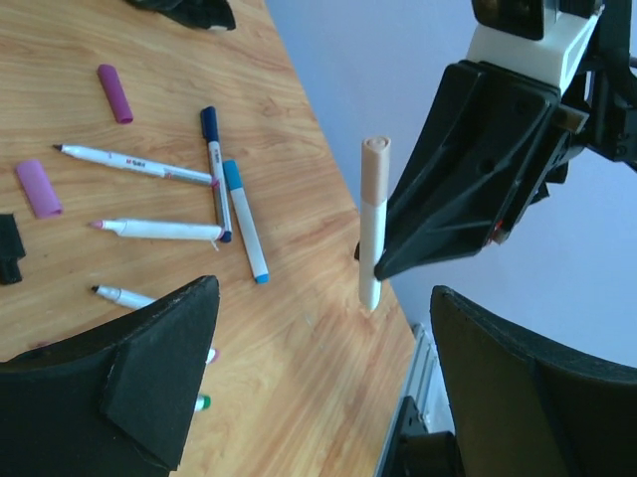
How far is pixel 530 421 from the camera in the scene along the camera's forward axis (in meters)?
0.075

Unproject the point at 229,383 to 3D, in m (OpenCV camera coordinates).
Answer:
(-0.070, 0.104, 0.285)

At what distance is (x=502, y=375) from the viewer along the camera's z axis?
0.287 feet

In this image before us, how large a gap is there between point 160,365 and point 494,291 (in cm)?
68.3

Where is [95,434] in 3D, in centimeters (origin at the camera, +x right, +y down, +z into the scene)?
(-4.4, 3.7, 7.3)

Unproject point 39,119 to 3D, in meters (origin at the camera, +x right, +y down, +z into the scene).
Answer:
(-0.171, -0.073, 0.230)

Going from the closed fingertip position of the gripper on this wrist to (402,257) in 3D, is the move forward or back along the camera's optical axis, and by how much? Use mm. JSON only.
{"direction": "forward", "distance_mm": 63}

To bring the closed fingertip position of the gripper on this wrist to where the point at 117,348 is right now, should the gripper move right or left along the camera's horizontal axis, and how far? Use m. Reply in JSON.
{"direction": "left", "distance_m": 0.043}

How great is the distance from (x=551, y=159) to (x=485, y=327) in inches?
6.32

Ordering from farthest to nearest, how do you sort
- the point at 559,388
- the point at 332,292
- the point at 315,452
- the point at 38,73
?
the point at 332,292 → the point at 315,452 → the point at 38,73 → the point at 559,388

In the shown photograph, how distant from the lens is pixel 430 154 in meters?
0.218

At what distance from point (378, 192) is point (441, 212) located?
53mm

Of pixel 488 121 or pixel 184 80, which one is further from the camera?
pixel 184 80

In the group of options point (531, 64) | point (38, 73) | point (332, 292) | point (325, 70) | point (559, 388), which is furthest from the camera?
point (325, 70)

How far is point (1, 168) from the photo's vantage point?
20.2 centimetres

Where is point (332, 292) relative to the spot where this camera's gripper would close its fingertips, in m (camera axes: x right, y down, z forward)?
(0.011, 0.044, 0.333)

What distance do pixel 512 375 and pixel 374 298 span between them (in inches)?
5.71

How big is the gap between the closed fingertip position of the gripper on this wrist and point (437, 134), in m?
0.123

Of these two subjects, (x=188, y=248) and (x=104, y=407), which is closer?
(x=104, y=407)

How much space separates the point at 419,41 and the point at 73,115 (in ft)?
1.813

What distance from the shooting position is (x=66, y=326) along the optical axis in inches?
7.97

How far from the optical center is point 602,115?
0.257 metres

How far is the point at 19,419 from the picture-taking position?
0.057m

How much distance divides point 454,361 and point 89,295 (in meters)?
0.200

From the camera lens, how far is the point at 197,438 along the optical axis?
0.245 meters

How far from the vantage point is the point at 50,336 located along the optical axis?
0.194 m

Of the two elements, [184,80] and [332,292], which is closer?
[184,80]
